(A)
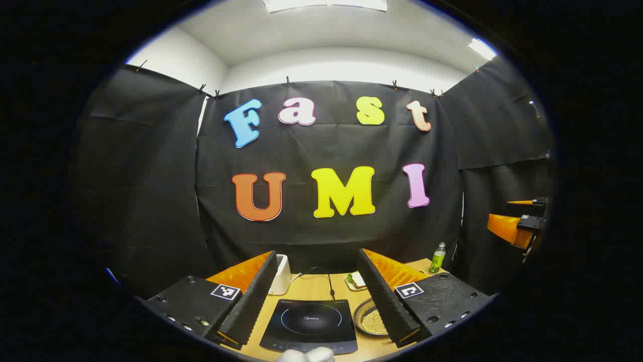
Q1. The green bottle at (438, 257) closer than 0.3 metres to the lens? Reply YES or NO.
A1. NO

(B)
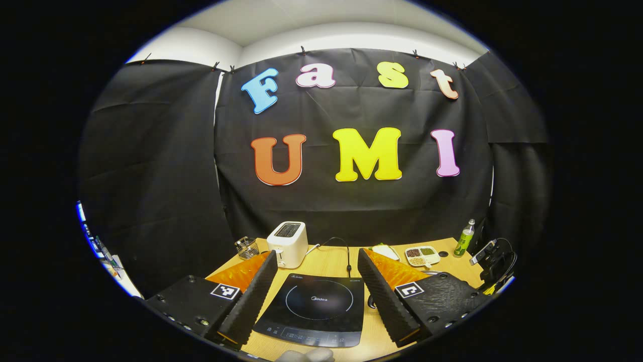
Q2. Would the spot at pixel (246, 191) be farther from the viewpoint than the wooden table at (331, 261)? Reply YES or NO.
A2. YES

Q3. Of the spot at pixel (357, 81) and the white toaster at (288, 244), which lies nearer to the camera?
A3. white toaster at (288, 244)

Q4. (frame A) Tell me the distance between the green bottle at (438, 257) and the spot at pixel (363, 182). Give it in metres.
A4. 0.62

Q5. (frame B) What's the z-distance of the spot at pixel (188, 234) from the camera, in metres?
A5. 0.60

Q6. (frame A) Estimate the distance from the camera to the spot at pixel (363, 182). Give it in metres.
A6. 0.88

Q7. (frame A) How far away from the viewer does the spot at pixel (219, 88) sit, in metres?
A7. 1.00

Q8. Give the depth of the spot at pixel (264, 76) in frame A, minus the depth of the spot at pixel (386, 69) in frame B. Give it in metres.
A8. 0.34

